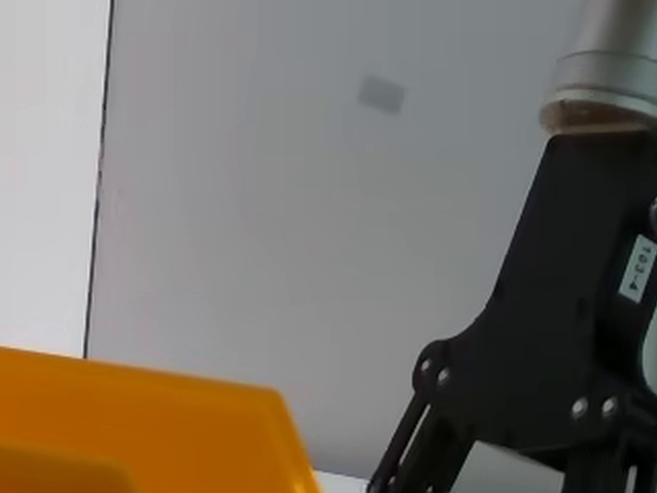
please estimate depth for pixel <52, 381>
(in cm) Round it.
Approximately 53 cm.
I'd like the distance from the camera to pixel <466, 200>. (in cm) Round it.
84 cm, roughly.
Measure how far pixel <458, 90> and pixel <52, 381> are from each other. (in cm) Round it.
It's about 40 cm.
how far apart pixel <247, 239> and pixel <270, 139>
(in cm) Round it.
It comes to 7 cm.
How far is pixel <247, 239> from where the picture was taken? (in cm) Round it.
Around 88 cm.
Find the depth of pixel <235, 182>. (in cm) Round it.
Looks like 88 cm.
